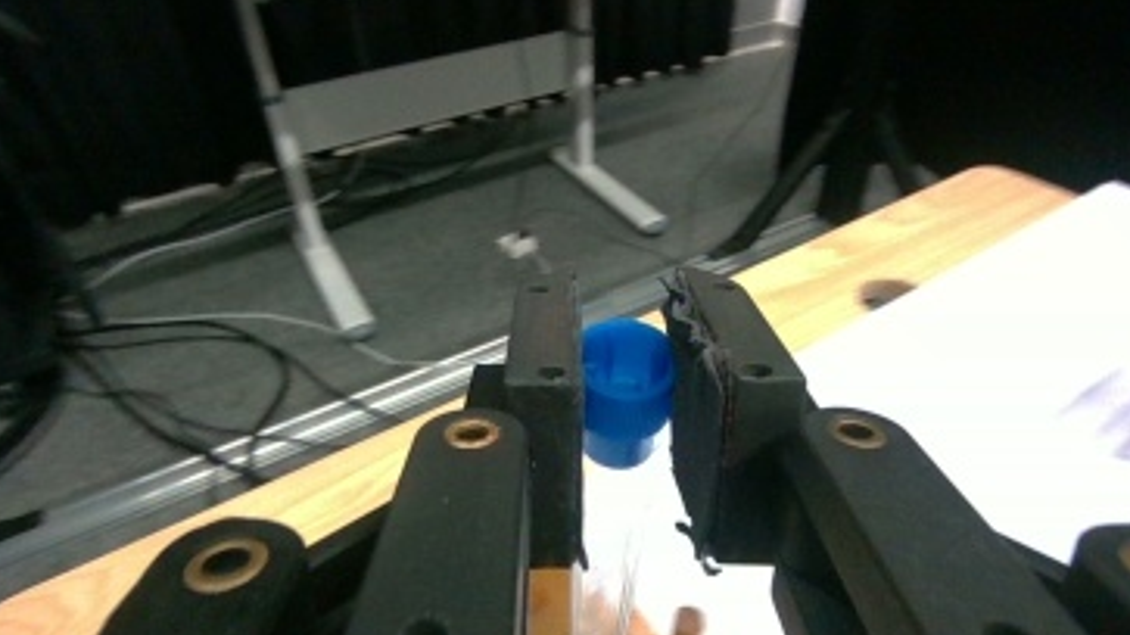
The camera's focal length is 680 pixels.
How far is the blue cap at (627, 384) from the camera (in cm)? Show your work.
Real size: about 2.2 cm
Edges: (627, 319), (627, 465)
Apparent size = 465 - 319 = 146 px
Depth = focal length * real size / apparent size = 680 * 2.2 / 146 = 10.2 cm
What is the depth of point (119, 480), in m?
1.138
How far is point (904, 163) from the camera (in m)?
1.454
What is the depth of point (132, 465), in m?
1.166
